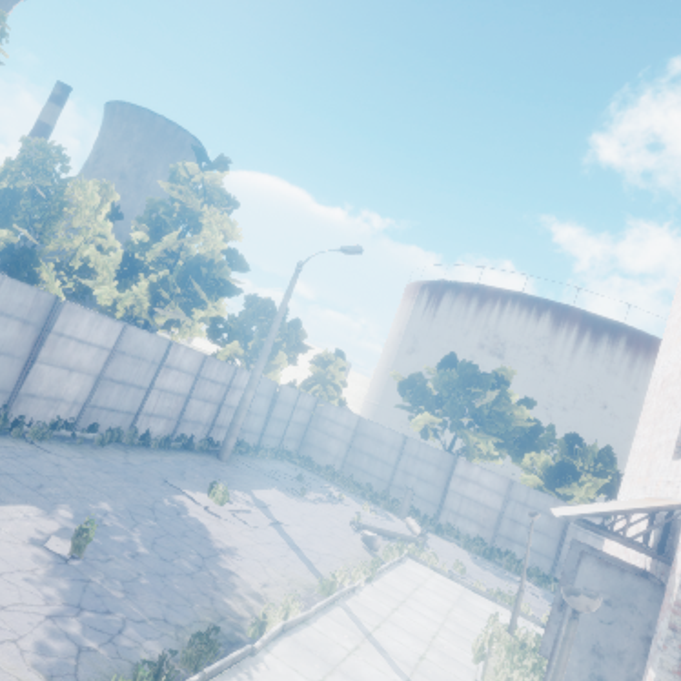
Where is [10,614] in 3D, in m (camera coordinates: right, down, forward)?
(-4.25, 3.45, 7.40)

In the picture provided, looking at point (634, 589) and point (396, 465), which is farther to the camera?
point (396, 465)

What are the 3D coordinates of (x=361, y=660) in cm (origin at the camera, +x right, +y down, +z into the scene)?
(22, 559, 1147)

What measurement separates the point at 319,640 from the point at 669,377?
1014cm

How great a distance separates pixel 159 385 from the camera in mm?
21166

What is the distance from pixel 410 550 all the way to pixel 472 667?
8.64 meters

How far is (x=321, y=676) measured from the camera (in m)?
10.1

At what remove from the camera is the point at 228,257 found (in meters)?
24.1

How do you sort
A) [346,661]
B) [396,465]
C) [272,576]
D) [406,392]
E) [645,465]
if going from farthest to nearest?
[406,392] → [396,465] → [645,465] → [272,576] → [346,661]

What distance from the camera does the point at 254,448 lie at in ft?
99.8

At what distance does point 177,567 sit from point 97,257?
1492cm

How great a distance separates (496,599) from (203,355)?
1312 centimetres

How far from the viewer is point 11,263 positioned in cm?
1742

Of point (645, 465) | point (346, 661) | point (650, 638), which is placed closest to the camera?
point (650, 638)

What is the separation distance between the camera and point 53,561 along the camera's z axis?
927 cm

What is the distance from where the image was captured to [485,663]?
14623mm

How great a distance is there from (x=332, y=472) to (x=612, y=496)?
16.9m

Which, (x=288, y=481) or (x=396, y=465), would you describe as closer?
(x=288, y=481)

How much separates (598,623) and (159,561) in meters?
7.33

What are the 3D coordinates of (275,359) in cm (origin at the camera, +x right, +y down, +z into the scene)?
(-432, 104, 3688)

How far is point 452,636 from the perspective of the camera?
50.8 ft

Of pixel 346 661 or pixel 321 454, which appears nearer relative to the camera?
pixel 346 661

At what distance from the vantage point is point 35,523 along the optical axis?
10.3 m
